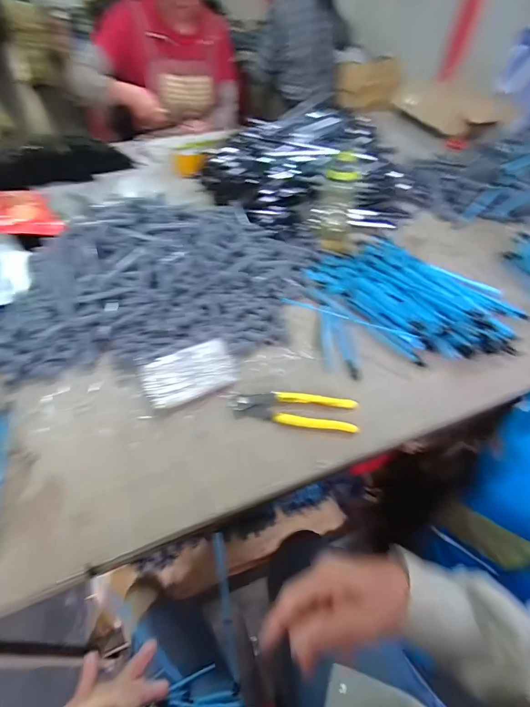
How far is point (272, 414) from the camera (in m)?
0.475
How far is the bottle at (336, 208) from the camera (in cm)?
72.6
